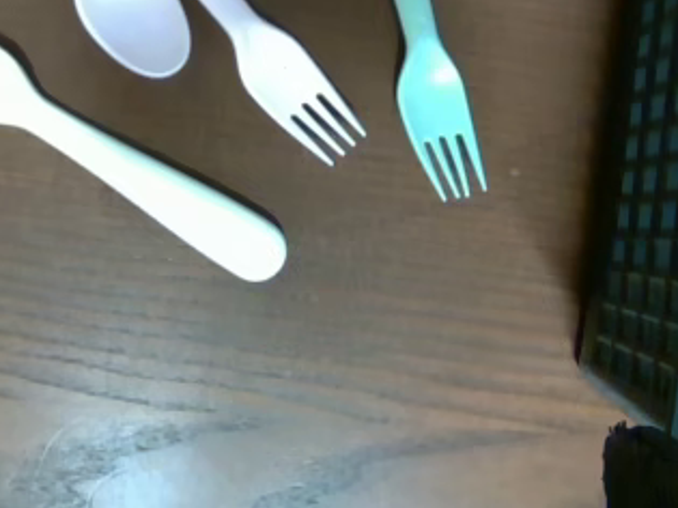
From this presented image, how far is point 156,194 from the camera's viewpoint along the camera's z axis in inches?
9.66

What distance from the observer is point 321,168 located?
25.8 centimetres

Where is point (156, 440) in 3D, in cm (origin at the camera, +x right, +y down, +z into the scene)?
(-6.7, 6.8, 25.2)

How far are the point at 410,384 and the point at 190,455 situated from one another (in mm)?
85

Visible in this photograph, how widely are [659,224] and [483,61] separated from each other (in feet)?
0.288

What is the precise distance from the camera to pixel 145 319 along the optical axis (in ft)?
0.816

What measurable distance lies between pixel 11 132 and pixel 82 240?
4.6cm

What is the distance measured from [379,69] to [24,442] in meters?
0.187

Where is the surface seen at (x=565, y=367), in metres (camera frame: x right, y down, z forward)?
(0.086, 0.043, 0.281)

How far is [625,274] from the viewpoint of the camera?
24.8 centimetres

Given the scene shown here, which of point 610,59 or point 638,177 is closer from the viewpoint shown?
point 638,177

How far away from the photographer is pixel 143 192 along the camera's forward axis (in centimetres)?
24.5

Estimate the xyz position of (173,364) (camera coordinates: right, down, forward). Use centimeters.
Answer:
(-6.0, 4.0, 25.2)

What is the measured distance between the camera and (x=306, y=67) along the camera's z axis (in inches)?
9.89

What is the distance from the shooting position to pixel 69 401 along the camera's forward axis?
0.246 metres

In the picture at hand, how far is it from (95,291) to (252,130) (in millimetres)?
81

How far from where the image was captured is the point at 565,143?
0.275m

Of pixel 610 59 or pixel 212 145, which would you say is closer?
pixel 212 145

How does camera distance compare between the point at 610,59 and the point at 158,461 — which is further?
the point at 610,59

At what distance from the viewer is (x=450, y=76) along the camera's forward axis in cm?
25.8

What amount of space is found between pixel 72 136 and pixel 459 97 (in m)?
0.141
